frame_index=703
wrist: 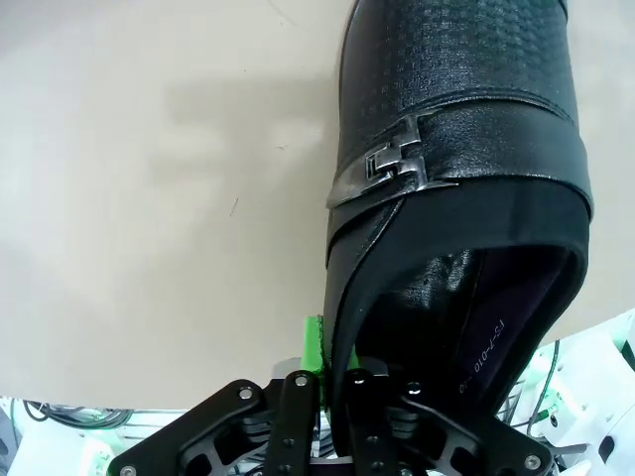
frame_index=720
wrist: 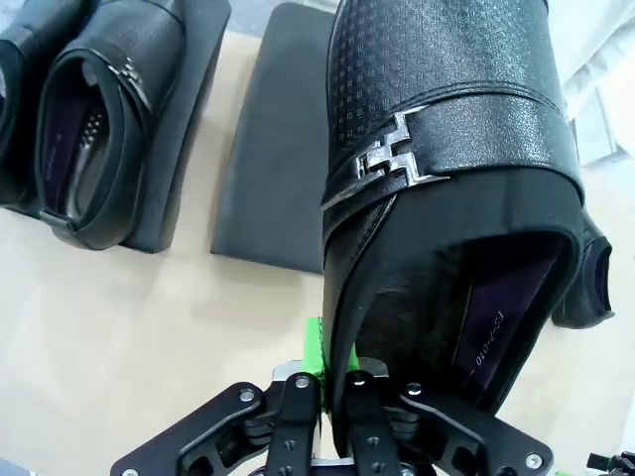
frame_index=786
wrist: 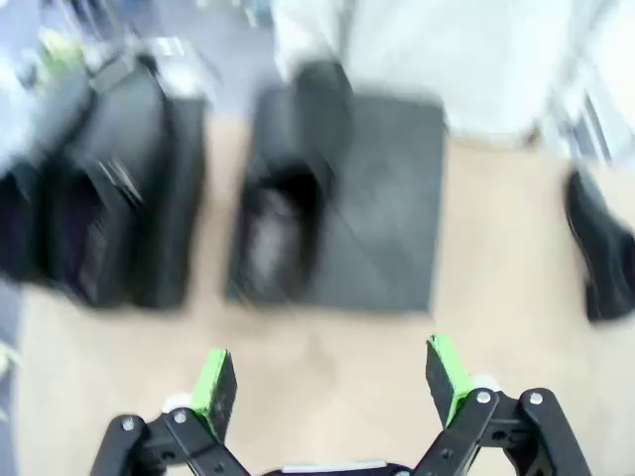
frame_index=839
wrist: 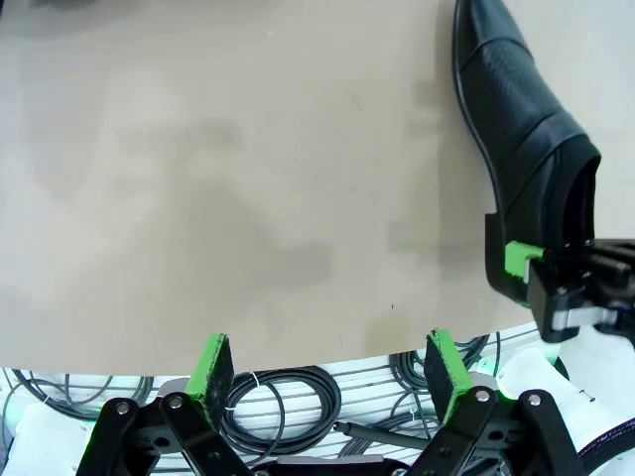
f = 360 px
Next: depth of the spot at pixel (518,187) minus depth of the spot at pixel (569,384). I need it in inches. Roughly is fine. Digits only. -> -10
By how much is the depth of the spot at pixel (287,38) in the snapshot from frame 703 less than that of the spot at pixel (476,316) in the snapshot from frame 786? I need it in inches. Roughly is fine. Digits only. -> 10
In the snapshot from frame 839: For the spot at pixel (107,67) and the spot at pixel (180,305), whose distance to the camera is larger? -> spot at pixel (180,305)
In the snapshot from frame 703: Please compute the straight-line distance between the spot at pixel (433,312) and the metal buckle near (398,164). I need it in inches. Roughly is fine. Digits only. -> 3
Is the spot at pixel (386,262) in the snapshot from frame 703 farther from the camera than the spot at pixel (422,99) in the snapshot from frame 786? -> no
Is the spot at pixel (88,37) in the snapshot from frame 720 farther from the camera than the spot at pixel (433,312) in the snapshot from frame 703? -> yes
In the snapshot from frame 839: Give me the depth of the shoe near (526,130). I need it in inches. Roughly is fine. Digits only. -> 8
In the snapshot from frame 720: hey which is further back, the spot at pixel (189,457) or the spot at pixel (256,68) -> spot at pixel (256,68)
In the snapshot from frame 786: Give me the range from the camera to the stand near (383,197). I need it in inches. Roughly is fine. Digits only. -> 14
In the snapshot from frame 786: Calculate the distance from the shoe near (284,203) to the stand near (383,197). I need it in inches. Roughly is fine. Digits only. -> 4
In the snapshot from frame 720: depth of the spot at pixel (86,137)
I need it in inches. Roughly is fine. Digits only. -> 9
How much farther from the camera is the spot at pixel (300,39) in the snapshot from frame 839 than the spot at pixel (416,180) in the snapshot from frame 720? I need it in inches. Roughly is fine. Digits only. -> 6
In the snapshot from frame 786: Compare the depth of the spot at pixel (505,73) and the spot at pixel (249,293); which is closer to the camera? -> spot at pixel (249,293)
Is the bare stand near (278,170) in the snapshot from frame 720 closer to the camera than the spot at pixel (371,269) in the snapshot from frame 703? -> no
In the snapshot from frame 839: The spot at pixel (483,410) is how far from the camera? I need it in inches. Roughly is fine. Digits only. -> 3
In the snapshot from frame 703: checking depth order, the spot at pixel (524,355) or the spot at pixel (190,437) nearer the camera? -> spot at pixel (190,437)
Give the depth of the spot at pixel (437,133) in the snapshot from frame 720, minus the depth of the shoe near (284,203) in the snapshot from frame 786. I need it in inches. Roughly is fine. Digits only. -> -9
